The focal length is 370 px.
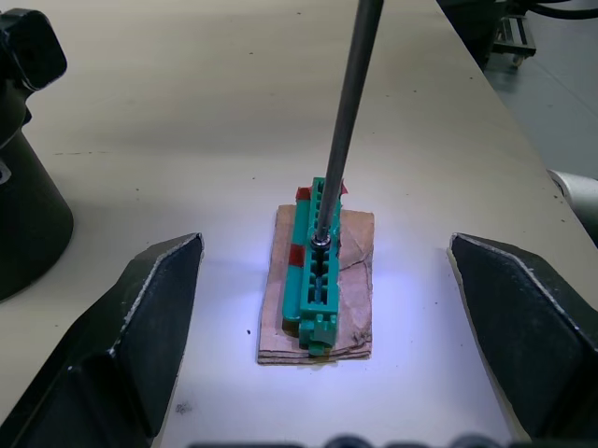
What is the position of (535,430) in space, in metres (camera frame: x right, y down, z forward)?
(0.043, 0.038, 0.064)

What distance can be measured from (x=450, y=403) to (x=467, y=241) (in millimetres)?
38

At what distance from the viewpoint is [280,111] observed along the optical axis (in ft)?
0.48

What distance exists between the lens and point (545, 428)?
0.06 m

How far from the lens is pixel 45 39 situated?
0.07 m

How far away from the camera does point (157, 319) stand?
69 millimetres

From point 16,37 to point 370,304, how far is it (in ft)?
0.30

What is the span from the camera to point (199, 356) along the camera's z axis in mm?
84

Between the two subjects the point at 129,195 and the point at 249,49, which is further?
the point at 249,49

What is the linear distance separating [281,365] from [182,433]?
2.4 centimetres

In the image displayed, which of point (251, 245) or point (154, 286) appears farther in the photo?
point (251, 245)

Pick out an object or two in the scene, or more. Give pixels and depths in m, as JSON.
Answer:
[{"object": "small green-and-tan block", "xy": [319, 270], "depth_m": 0.084}]

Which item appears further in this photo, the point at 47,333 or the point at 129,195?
the point at 129,195

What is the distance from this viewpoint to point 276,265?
0.316 feet

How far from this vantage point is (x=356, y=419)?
75 millimetres

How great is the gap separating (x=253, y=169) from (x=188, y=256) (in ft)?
0.15

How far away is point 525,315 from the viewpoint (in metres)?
0.07

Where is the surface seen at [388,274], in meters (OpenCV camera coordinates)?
(0.025, 0.014, 0.099)
